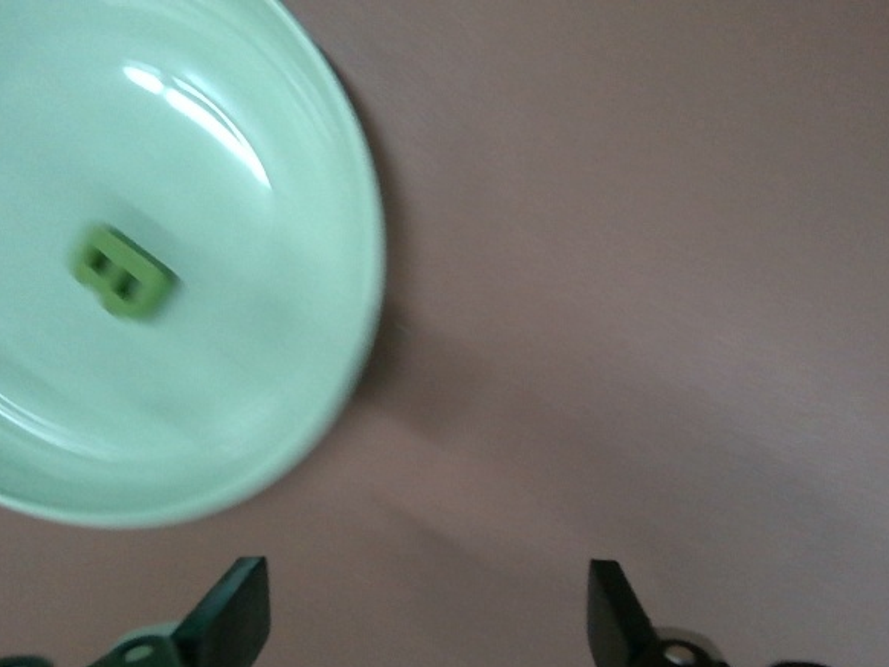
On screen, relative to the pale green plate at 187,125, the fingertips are lower.
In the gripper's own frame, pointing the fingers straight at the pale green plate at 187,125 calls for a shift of 3.3 in to the left and 5.6 in up.
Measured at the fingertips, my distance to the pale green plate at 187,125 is 6.8 in.
